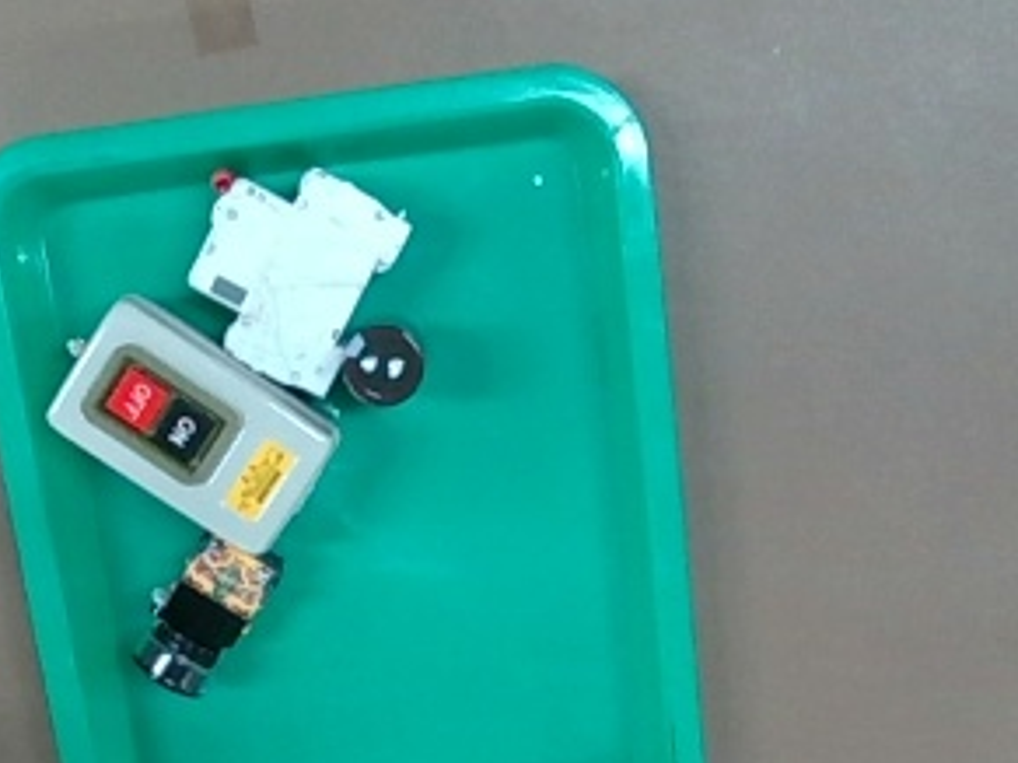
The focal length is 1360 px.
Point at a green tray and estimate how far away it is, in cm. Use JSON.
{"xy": [456, 719], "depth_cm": 58.5}
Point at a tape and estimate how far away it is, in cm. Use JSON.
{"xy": [222, 12], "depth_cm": 51.9}
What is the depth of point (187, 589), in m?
0.544
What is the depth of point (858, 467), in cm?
56.0
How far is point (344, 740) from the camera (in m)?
0.587
